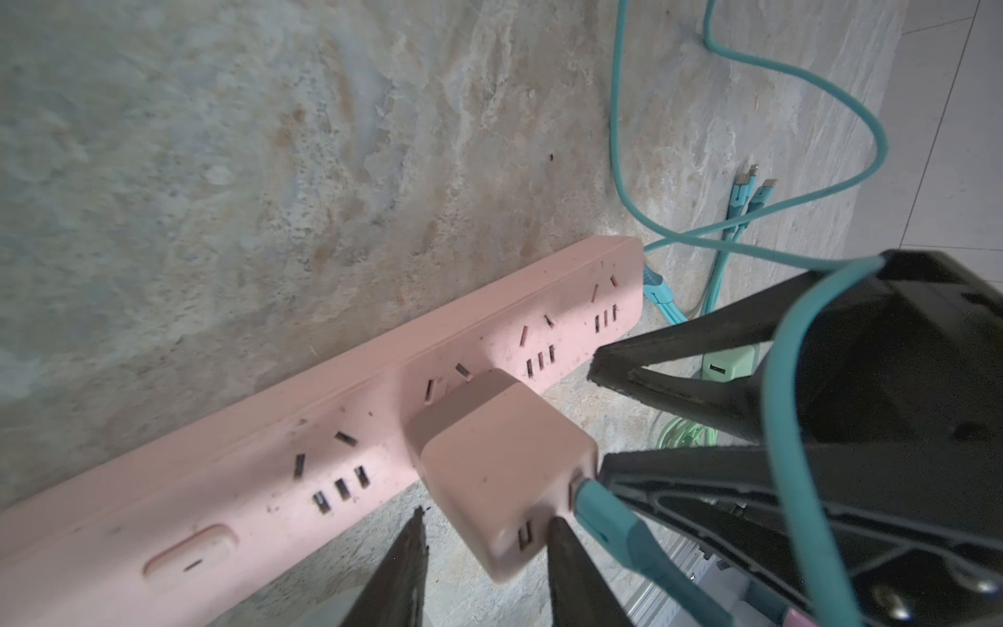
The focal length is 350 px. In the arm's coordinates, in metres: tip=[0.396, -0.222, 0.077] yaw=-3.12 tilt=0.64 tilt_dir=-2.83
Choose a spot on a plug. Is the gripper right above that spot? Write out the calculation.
Plug: pixel (499, 453)
Where the gripper would land: (486, 528)
Offset right in the picture ≈ 0.005 m
Offset up in the picture ≈ 0.018 m
Picture right, in the arm's axes = (cos(yaw), sin(yaw)) = (cos(-3.12), sin(-3.12)) = (-1.000, -0.022)
Picture up, in the arm's axes = (-sin(yaw), cos(yaw)) = (0.022, -1.000)
Move = offset right × picture right + offset up × picture up = 0.005 × (-1.000, -0.022) + 0.018 × (0.022, -1.000) = (-0.005, -0.018) m
Target = tip + move = (0.396, -0.222) + (-0.005, -0.018) = (0.391, -0.240) m
Distance to move = √((-0.005)² + (-0.018)²) = 0.019 m
Lined up (within 0.02 m)? 0.019 < 0.02, so yes
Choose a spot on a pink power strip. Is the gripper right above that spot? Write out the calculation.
Pink power strip: pixel (154, 541)
Where the gripper would land: (486, 528)
Offset right in the picture ≈ -0.070 m
Offset up in the picture ≈ 0.010 m (measured parallel to the ground, though from here the point appears below the landing spot)
Picture right, in the arm's axes = (cos(yaw), sin(yaw)) = (cos(-3.12), sin(-3.12)) = (-1.000, -0.022)
Picture up, in the arm's axes = (-sin(yaw), cos(yaw)) = (0.022, -1.000)
Move = offset right × picture right + offset up × picture up = -0.070 × (-1.000, -0.022) + 0.010 × (0.022, -1.000) = (0.070, -0.008) m
Target = tip + move = (0.396, -0.222) + (0.070, -0.008) = (0.466, -0.230) m
Distance to move = √(0.070² + (-0.008)²) = 0.070 m
Lined up (within 0.02 m)? 0.070 ≥ 0.02, so no
